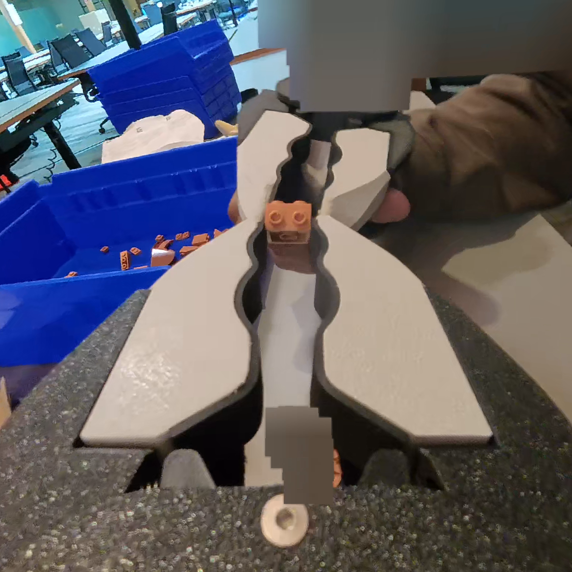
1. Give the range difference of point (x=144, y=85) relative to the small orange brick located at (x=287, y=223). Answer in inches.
Looks like 30.4in.
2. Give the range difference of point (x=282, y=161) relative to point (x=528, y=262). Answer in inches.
Looks like -5.4in.
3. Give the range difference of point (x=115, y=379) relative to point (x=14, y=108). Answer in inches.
Looks like -93.9in.
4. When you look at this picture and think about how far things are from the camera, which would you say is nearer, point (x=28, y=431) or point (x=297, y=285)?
The closer one is point (x=28, y=431).
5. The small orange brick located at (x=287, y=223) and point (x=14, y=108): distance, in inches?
Roughly 123.2in.
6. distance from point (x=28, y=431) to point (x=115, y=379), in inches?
Looks like 0.6in.
